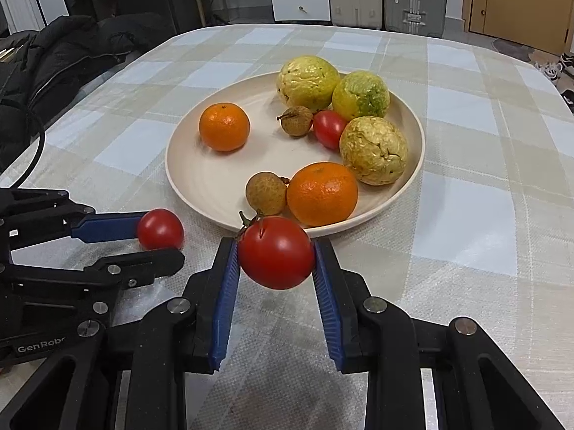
What's the actual width across the stemmed red tomato at (276, 253)? No need to be exact.
29 millimeters
Could you estimate how far the dark jacket at (61, 54) is from the camera? No need to be exact.
599 millimeters
What distance is the stemmed red tomato at (276, 253) from the camera at? No need to be exact.
107 millimeters
